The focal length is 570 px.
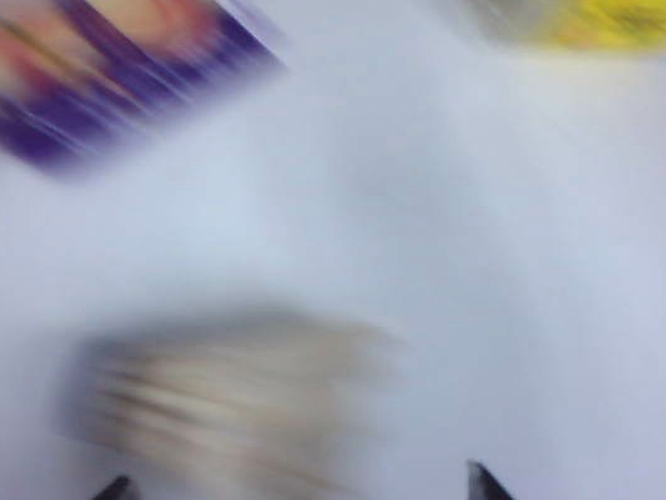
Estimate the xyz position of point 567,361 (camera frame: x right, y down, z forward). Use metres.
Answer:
(0.086, 0.041, 0.206)

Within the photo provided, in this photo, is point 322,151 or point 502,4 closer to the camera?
point 322,151

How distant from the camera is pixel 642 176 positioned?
26.2cm

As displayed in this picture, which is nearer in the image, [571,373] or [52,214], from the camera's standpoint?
[52,214]

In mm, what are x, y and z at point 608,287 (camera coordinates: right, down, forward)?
(112, 15, 227)

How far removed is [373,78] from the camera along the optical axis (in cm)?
24.2

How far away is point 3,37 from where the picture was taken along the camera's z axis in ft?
0.64

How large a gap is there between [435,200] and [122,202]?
0.371 ft

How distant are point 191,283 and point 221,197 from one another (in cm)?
3.3

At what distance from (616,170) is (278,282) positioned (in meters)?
0.17

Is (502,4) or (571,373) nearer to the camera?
(571,373)

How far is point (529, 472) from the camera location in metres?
0.18

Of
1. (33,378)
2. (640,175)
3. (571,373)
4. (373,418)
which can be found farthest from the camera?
(640,175)

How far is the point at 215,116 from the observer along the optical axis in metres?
0.21

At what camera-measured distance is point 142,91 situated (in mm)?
201

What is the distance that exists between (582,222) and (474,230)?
2.11 inches

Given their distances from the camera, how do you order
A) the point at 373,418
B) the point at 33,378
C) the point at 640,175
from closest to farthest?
the point at 33,378, the point at 373,418, the point at 640,175

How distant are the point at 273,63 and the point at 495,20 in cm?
11.5

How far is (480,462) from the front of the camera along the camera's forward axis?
0.591 feet

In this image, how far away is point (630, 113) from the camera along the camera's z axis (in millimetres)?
279

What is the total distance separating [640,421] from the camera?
20.4 cm

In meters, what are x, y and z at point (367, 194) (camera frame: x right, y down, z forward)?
(0.013, -0.021, 0.214)

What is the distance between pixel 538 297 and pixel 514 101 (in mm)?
97
